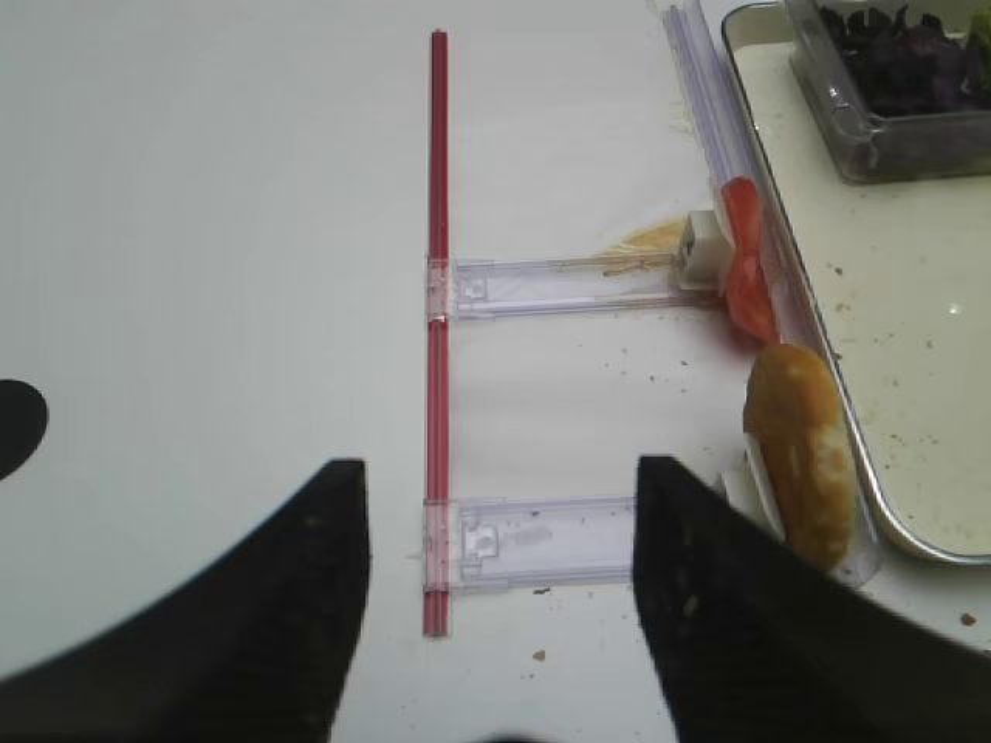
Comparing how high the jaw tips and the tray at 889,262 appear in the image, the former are lower.
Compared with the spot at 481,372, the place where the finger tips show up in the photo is lower.
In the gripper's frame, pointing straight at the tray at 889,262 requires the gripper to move down.
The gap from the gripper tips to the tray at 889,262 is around 14.1 inches.
